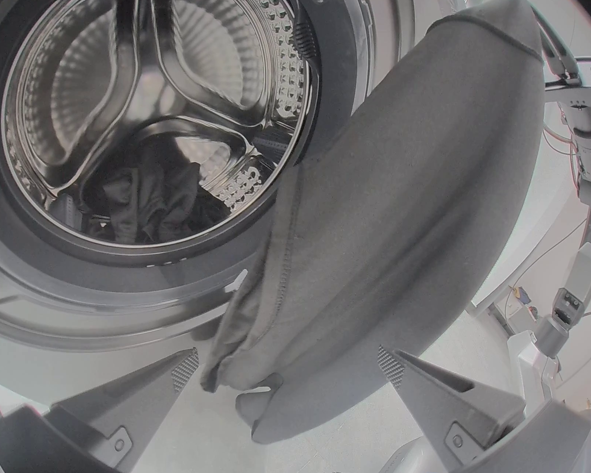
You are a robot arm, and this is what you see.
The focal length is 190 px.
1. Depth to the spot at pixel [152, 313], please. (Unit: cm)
15.9 cm
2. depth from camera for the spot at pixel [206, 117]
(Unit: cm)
32.1 cm
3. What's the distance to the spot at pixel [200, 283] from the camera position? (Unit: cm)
18.7 cm
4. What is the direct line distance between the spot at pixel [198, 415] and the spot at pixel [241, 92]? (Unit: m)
0.683 m
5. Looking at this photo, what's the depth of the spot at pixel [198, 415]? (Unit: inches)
10.2 in
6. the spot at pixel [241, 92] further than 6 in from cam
Yes
